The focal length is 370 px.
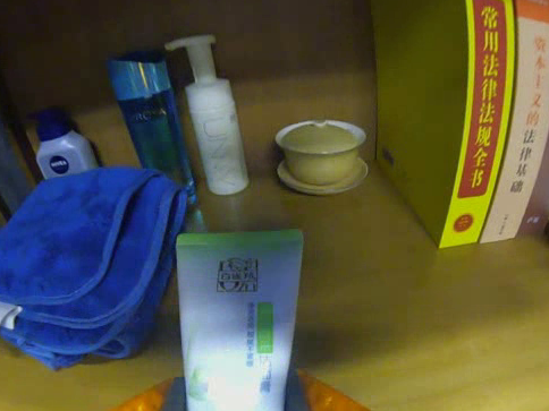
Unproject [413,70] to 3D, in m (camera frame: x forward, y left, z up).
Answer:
(0.249, -0.109, 0.119)

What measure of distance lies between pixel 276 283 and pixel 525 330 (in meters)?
0.182

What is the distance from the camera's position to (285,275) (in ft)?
0.393

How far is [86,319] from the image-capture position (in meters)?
0.178

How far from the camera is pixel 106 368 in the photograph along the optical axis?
0.189 meters

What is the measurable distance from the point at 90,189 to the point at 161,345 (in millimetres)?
139

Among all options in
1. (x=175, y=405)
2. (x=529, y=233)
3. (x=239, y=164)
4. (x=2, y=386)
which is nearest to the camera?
(x=175, y=405)

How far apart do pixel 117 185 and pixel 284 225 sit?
14.1 cm

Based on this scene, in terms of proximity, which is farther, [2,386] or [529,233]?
[529,233]

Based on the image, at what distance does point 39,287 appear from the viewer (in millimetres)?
189

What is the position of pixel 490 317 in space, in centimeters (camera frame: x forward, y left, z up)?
(19.4, -14.1, -7.8)

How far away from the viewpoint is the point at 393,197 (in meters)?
0.328

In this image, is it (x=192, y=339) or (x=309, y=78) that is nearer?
(x=192, y=339)

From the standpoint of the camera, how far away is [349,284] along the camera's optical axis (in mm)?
238

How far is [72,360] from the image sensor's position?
18.7 centimetres

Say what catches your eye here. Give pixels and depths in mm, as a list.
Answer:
- blue towel [74,263]: 203 mm
- white tube [238,360]: 114 mm
- bench [464,336]: 185 mm

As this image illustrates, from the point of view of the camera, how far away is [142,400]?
0.109m

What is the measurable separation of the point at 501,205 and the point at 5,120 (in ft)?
1.585
